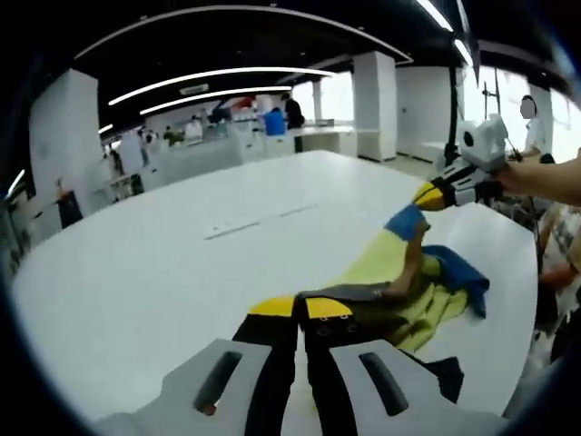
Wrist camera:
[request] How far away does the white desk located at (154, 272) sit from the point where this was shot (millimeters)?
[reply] 279 mm, roughly.
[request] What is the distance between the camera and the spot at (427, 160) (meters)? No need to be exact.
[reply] About 3.75 m from the camera.
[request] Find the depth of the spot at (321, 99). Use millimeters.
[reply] I'd say 5371 mm.
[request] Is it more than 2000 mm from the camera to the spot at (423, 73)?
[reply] Yes.
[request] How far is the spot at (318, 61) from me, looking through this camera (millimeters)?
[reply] 4136 mm from the camera.
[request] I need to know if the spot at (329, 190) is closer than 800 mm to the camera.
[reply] Yes.
